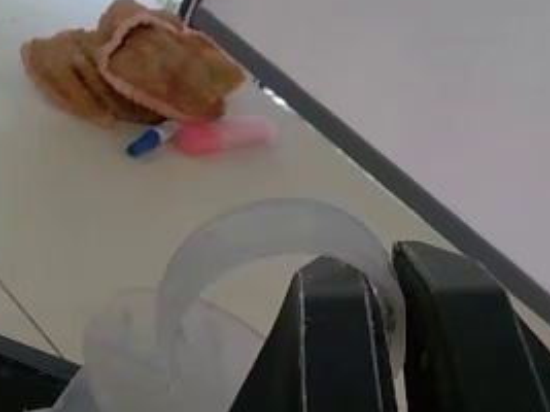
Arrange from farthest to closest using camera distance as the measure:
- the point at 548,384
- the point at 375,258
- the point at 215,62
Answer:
the point at 215,62, the point at 375,258, the point at 548,384

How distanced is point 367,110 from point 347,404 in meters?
0.75

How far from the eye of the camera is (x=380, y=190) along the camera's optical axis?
77.2 centimetres

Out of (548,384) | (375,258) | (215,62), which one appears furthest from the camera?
(215,62)

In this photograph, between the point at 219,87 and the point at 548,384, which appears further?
the point at 219,87

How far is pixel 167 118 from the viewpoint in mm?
632

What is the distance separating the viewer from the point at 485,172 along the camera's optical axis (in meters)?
0.73

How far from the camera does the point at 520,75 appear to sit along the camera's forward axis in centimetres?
70.6

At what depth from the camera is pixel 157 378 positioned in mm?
106

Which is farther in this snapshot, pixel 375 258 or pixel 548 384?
pixel 375 258

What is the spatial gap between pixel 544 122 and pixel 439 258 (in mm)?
642

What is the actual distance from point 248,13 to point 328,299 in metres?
0.84

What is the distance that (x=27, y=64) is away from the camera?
1.890 ft

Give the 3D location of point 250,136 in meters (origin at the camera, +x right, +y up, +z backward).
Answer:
(-0.021, 0.057, -0.699)

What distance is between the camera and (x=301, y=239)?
3.93 inches

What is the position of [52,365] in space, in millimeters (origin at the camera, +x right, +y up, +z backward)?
(-42, -30, -154)

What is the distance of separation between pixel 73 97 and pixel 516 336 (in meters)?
0.55

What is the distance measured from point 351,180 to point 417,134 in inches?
3.09

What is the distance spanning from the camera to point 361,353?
0.230 feet

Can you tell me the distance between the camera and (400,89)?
2.551 feet

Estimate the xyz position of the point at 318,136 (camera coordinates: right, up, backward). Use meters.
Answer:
(0.042, 0.066, -0.811)
